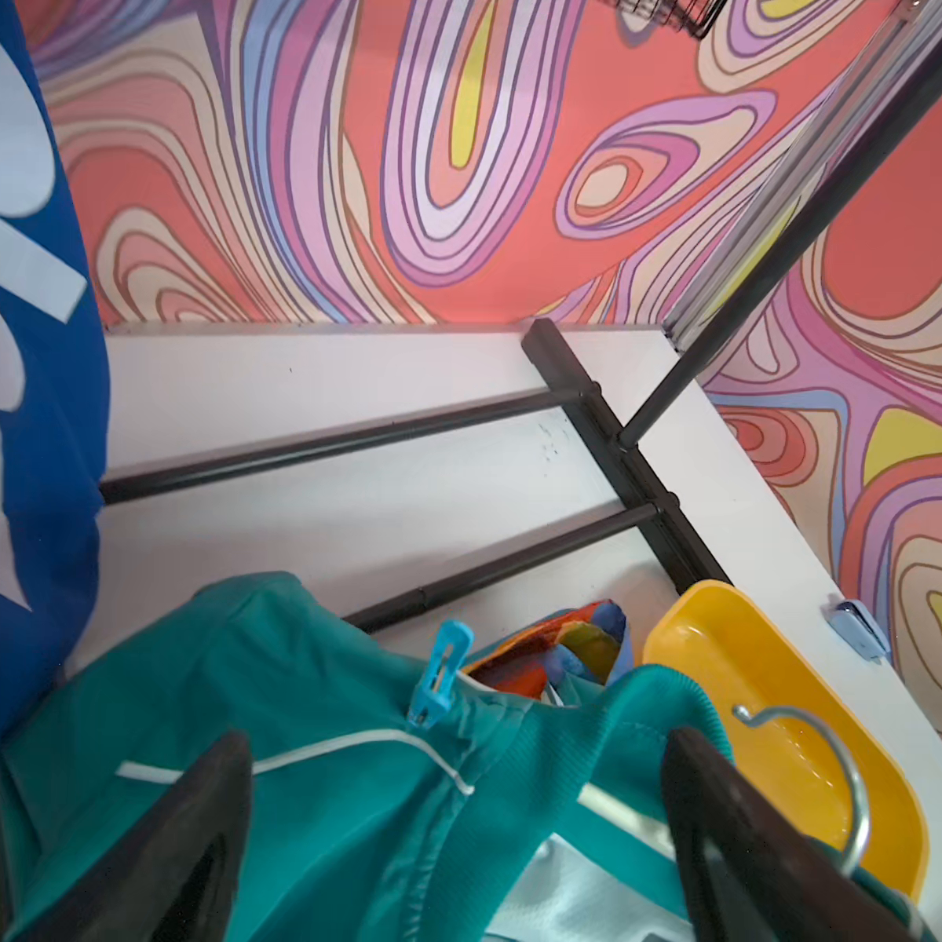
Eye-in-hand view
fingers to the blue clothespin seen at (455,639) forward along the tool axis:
7.1 centimeters.
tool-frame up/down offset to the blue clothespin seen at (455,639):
Down by 4.1 centimeters.
